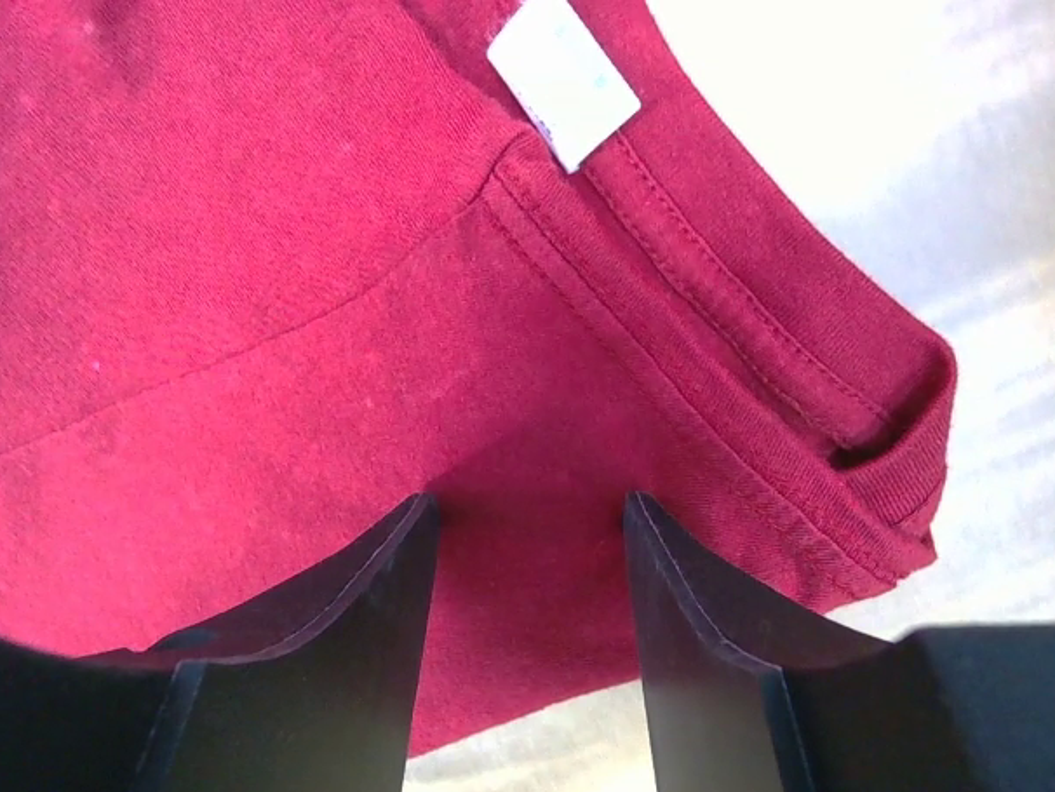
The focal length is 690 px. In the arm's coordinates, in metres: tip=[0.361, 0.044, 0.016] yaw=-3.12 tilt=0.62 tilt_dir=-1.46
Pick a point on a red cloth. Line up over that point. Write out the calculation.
Red cloth: at (310, 288)
Where the gripper would land: (529, 509)
Error right in the image ≈ -0.043 m
Error up in the image ≈ 0.049 m
Image right, in the arm's axes = (cos(yaw), sin(yaw)) = (cos(-3.12), sin(-3.12)) = (-1.000, -0.022)
Image up, in the arm's axes = (-sin(yaw), cos(yaw)) = (0.022, -1.000)
Move = error right × image right + error up × image up = -0.043 × (-1.000, -0.022) + 0.049 × (0.022, -1.000) = (0.044, -0.048) m
Goal = tip + move = (0.361, 0.044) + (0.044, -0.048) = (0.405, -0.004) m
Distance to move = √(0.044² + (-0.048)²) = 0.065 m
Lined up already (within 0.02 m)? 0.065 ≥ 0.02, so no
